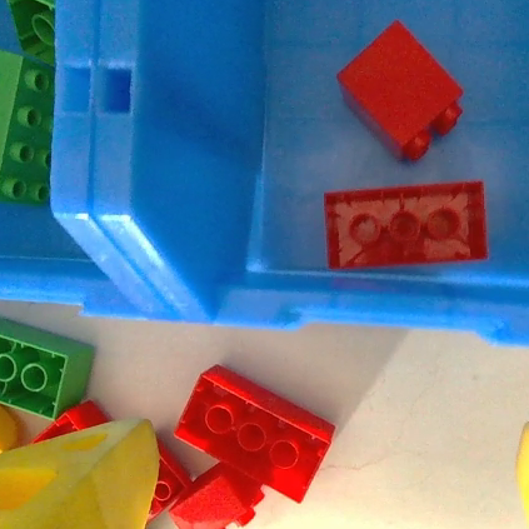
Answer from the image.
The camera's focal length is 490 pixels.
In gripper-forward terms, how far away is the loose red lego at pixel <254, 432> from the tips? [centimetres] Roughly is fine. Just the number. 9
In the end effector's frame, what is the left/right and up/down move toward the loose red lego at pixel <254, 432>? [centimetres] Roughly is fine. left 4, down 9
